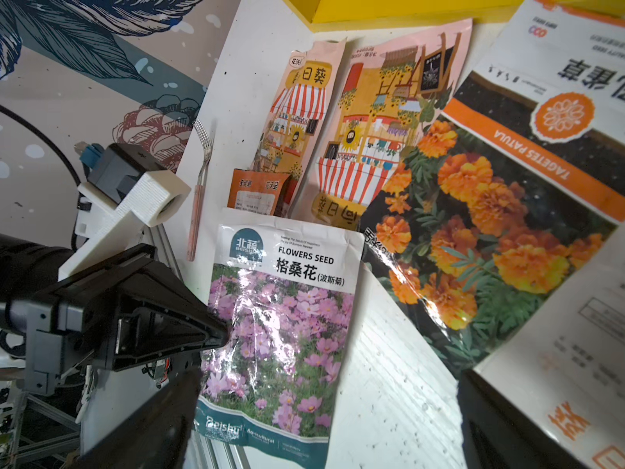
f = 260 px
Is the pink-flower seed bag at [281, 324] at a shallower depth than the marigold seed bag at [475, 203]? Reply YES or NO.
NO
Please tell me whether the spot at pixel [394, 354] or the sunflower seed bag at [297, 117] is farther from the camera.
The sunflower seed bag at [297, 117], it's more distant.
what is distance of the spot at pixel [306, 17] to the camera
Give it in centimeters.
Estimated at 28.2 cm.
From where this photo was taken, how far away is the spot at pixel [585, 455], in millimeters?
Roughly 106 mm.
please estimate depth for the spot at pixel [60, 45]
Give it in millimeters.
About 440 mm.
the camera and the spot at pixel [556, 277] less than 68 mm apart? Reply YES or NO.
NO
